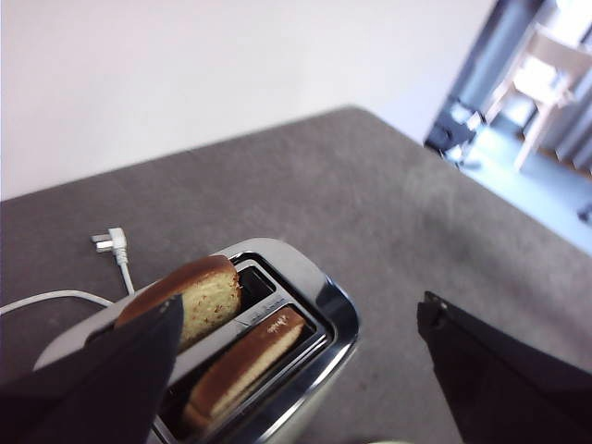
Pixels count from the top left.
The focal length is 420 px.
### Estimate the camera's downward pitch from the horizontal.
40°

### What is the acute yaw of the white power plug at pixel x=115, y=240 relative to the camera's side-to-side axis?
53°

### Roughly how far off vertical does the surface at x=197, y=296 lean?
10°

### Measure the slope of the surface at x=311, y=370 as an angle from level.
0°

